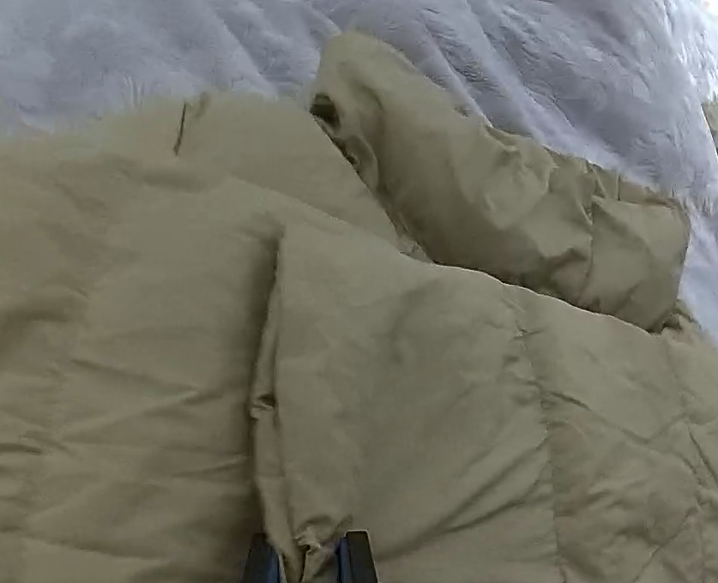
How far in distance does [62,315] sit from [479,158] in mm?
181

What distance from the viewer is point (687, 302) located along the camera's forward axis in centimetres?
40.0

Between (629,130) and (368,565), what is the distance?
535 mm

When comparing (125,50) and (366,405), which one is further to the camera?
(125,50)

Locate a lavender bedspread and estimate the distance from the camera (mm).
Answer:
(32,15), 252 mm

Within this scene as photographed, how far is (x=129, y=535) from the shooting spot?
0.102 m

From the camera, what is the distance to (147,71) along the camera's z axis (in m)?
0.258

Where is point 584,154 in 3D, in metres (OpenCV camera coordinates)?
(0.208, -0.135, 0.450)

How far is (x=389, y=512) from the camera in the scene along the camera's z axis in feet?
0.395

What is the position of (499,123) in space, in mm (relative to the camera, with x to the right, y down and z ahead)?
(103, -126, 367)

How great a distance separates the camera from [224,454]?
0.395 ft

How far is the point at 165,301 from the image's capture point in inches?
5.26

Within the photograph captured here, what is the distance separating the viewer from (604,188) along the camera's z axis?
0.973 feet

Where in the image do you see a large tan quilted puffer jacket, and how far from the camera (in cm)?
(67, 375), 11.2 cm

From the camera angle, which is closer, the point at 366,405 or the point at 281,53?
the point at 366,405

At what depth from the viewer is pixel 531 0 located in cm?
50.8

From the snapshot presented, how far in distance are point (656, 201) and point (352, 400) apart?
0.878 ft

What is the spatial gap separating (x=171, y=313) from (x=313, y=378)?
4.1 centimetres

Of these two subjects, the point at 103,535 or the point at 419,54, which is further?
the point at 419,54
